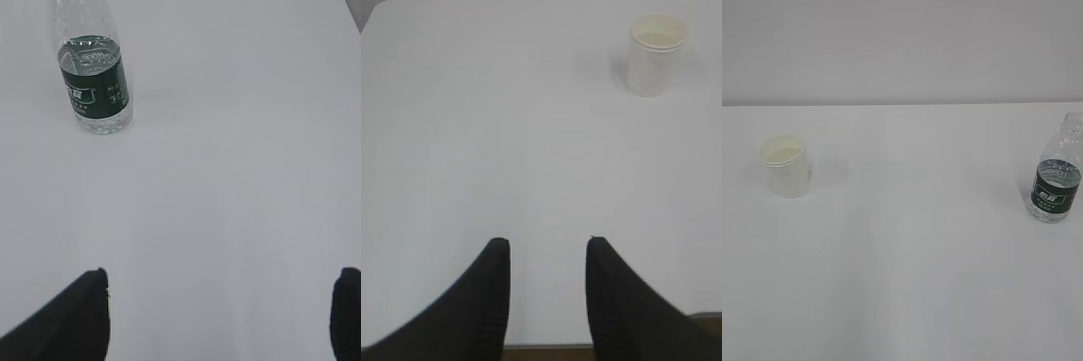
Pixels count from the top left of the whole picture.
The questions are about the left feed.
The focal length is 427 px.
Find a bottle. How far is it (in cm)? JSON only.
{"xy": [95, 77], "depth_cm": 36.2}
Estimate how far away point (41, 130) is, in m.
0.418
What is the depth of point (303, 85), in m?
0.481
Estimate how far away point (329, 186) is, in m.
0.400
